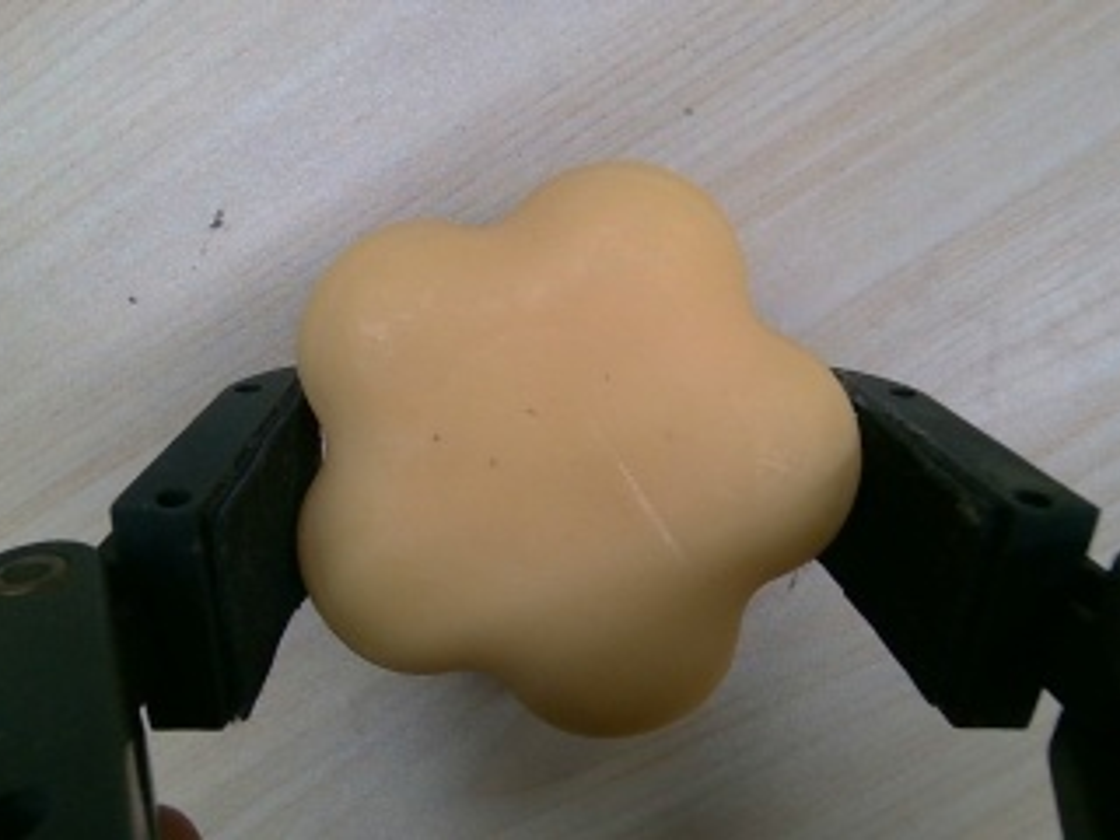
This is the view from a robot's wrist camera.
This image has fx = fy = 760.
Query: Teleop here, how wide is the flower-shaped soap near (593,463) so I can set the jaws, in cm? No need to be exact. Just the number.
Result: 6
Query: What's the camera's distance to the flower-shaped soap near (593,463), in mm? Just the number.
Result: 78
